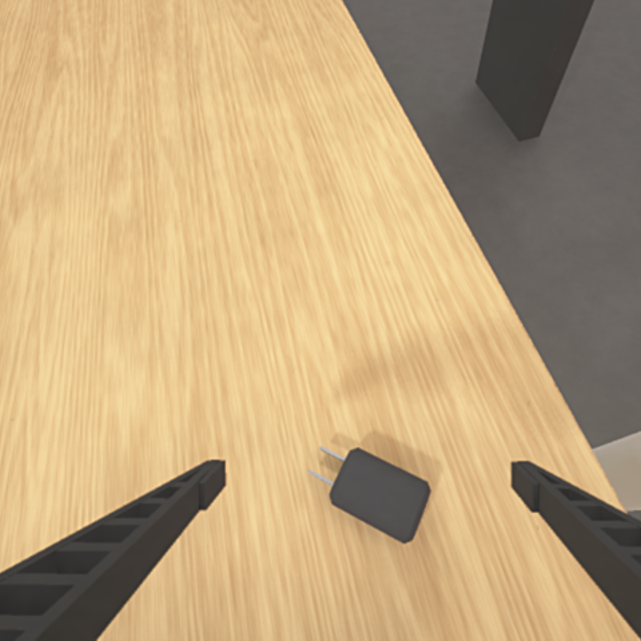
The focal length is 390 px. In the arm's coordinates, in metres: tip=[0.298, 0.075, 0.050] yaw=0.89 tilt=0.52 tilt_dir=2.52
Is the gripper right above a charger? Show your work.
Charger: at (378, 493)
Going straight down, the gripper lands at: (370, 486)
Offset right in the picture ≈ 0.003 m
Offset up in the picture ≈ -0.002 m
Picture right, in the arm's axes = (cos(yaw), sin(yaw)) = (cos(0.89), sin(0.89)) = (0.629, 0.777)
Picture up, in the arm's axes = (-sin(yaw), cos(yaw)) = (-0.777, 0.629)
Move = offset right × picture right + offset up × picture up = 0.003 × (0.629, 0.777) + (-0.002) × (-0.777, 0.629) = (0.003, 0.001) m
New position = tip + move = (0.298, 0.075) + (0.003, 0.001) = (0.301, 0.076) m
Length of the move = √(0.003² + 0.001²) = 0.003 m
Lined up (within 0.02 m)? 0.003 < 0.02, so yes
